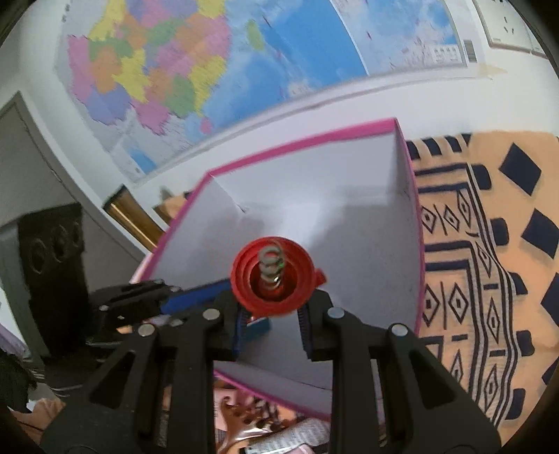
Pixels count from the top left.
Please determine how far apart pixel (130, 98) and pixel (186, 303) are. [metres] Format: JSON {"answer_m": 0.468}
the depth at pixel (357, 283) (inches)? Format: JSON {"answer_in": 8.0}
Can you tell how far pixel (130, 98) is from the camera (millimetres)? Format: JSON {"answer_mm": 346}
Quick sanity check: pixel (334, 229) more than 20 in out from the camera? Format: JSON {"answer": false}
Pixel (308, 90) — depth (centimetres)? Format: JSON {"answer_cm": 23.7}
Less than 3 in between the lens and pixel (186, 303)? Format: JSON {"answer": false}
